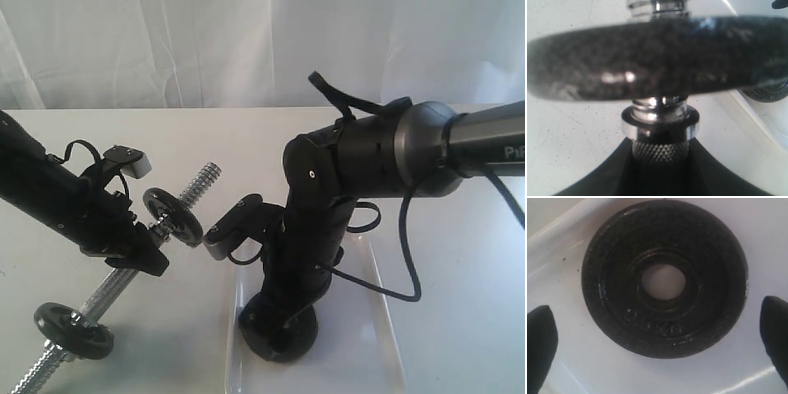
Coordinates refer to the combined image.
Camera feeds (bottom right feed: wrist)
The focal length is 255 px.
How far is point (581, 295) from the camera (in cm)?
15.9
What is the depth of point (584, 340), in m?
0.165
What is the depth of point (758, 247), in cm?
14.9
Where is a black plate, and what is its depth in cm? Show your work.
Pixel: (618, 282)
Opposite edges: (582, 279), (747, 279)
Size in pixels = 747 − 582 = 165 px
Actual size ≈ 9.0 cm
Depth = focal length × actual size ÷ size in pixels = 255 × 9.0 ÷ 165 = 13.9 cm
